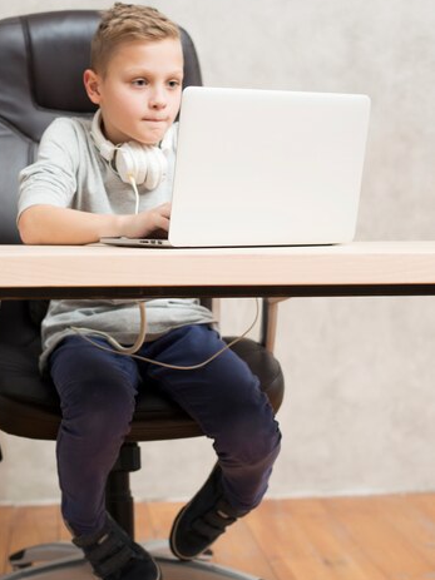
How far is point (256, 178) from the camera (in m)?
1.21
